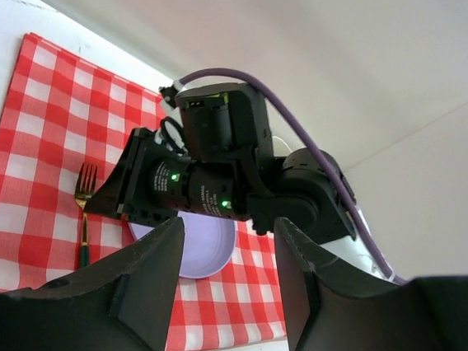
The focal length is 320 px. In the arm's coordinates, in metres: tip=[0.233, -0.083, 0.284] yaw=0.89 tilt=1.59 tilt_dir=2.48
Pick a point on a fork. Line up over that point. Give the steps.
Fork: pixel (85, 185)
Where the gripper would land: (41, 341)
Gap right in the picture ≈ -0.018 m (as if seen from straight overhead; perspective puts the point's pixel right of the landing spot)
Gap up in the picture ≈ 0.185 m
Picture right, in the arm's axes = (cos(yaw), sin(yaw)) = (cos(0.89), sin(0.89)) = (0.629, 0.777)
Picture up, in the arm's axes = (-sin(yaw), cos(yaw)) = (-0.777, 0.629)
Move = gap right × picture right + gap up × picture up = -0.018 × (0.629, 0.777) + 0.185 × (-0.777, 0.629) = (-0.155, 0.102) m
Target = tip + move = (0.233, -0.083) + (-0.155, 0.102) = (0.078, 0.019) m
Length of the move = √((-0.155)² + 0.102²) = 0.186 m
Lined up before the move (within 0.02 m)? 0.186 ≥ 0.02, so no
